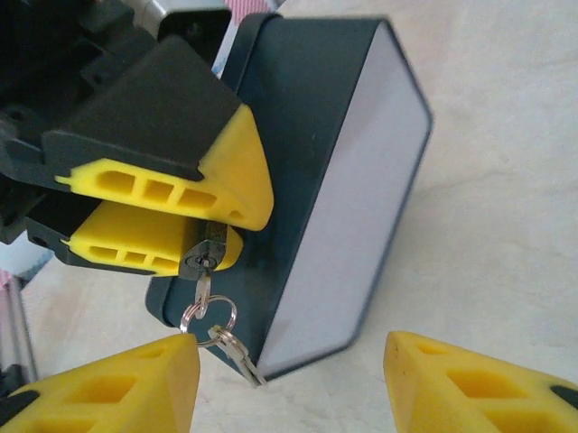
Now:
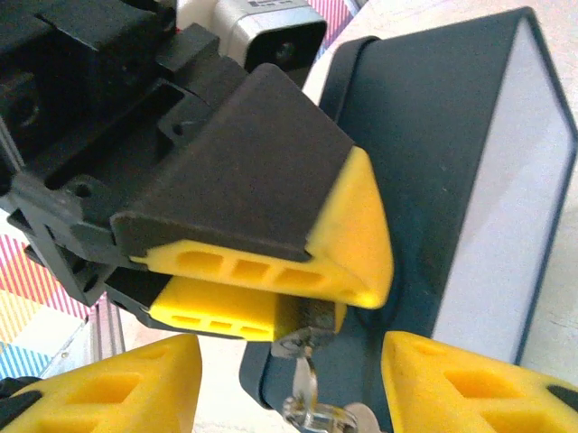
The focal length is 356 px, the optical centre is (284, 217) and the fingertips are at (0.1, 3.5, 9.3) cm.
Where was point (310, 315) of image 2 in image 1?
[206, 232]
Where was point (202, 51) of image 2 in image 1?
[118, 20]
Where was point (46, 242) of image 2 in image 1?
out of view
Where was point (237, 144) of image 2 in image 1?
[148, 91]
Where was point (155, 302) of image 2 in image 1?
[76, 232]
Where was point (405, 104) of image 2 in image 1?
[291, 78]
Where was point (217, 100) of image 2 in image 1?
[130, 60]
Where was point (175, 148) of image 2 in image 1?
[95, 92]
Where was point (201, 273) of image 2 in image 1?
[117, 196]
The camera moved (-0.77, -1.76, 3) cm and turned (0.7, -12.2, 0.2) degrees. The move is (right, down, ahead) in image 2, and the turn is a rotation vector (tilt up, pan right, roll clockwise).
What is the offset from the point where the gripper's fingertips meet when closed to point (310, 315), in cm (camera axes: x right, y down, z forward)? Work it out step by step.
Same point in image 1: (206, 232)
Lens distortion: small
Without the rotation = (206, 232) rotated by (-0.7, 12.2, -0.2) degrees = (283, 236)
Shift in y = 236 − 315 = -79 px
Pixels from centre = 236 − 217 = 19 px
Depth = (focal length × move down − pixels from centre × move ahead) / shift = (356 × (-1.76) − 19 × 3) / (-79) = (-626.56 − 57) / (-79) = -683.56 / (-79) = 8.7 cm
Right of the camera = (x − centre x) × depth / focal length = (310 − 284) × 8.7 / 356 = 0.6 cm
Down from the camera = (y − centre y) × depth / focal length = (315 − 217) × 8.7 / 356 = 2.4 cm
Offset = (right, down, depth) − fingertips = (0.6, 2.4, 8.7) − (0.1, 3.5, 9.3) = (0.5, -1.1, -0.6) cm
Between the fingers? maybe
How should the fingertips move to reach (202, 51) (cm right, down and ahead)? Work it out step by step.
Same point in image 1: (118, 20)
Lens distortion: small
Without the rotation = (118, 20) rotated by (-0.7, 12.2, -0.2) degrees = (203, 40)
Shift in y = 40 − 51 = -11 px
Pixels from centre = 40 − 217 = -177 px
Depth = (focal length × move down − pixels from centre × move ahead) / shift = (356 × (-1.76) − (-177) × 3) / (-11) = (-626.56 − (-531)) / (-11) = -95.56 / (-11) = 8.7 cm
Right of the camera = (x − centre x) × depth / focal length = (202 − 284) × 8.7 / 356 = -2.0 cm
Down from the camera = (y − centre y) × depth / focal length = (51 − 217) × 8.7 / 356 = -4.1 cm
Offset = (right, down, depth) − fingertips = (-2.0, -4.1, 8.7) − (0.1, 3.5, 9.3) = (-2.1, -7.6, -0.6) cm
Between the fingers? no
